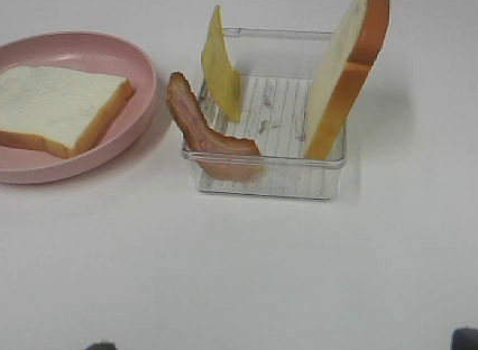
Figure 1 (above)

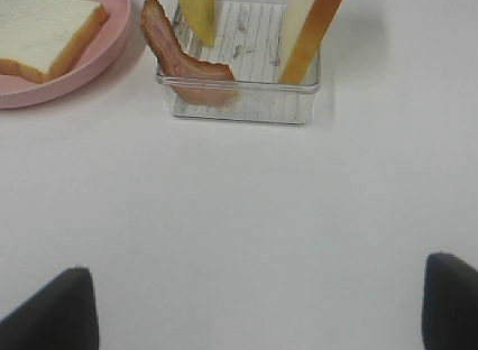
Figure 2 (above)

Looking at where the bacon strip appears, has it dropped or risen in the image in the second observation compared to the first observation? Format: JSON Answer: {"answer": "risen"}
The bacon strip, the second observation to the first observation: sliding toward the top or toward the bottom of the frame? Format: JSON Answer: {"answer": "toward the bottom"}
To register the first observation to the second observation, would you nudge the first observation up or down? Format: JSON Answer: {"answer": "up"}
